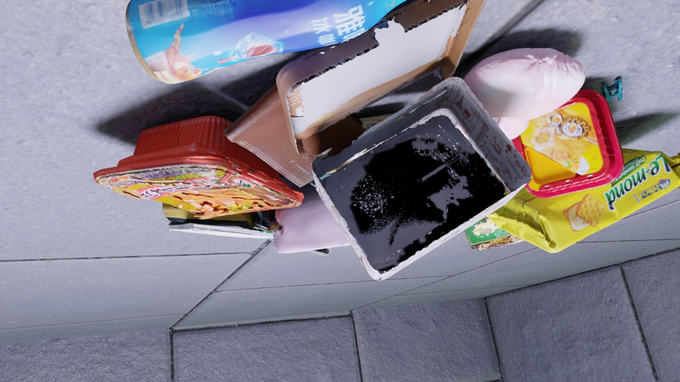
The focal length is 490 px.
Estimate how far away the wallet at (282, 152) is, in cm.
49.1
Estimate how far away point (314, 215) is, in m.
0.615
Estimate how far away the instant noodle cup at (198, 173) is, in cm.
54.3
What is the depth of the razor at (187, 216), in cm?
75.0
